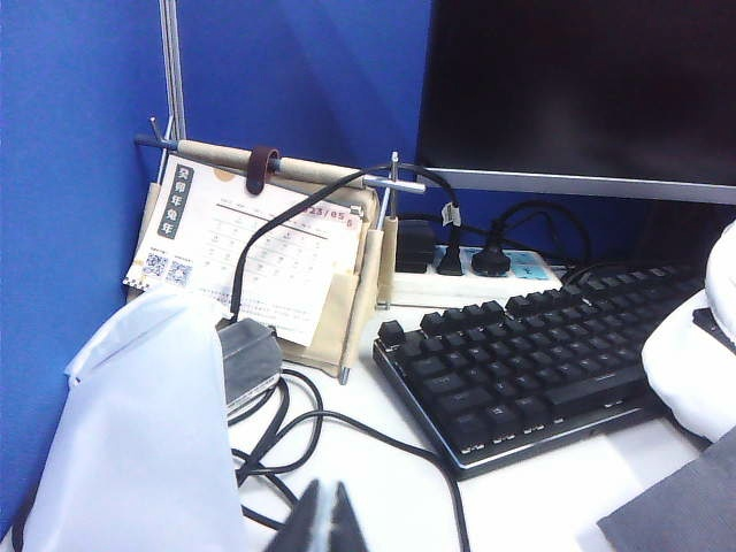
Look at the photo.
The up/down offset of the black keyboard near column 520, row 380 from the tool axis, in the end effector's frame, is 16.2 cm down.
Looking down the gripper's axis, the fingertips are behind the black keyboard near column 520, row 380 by 22.3 cm.
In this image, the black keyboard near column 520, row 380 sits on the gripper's right.
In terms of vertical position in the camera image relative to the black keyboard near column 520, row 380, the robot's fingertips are further down.
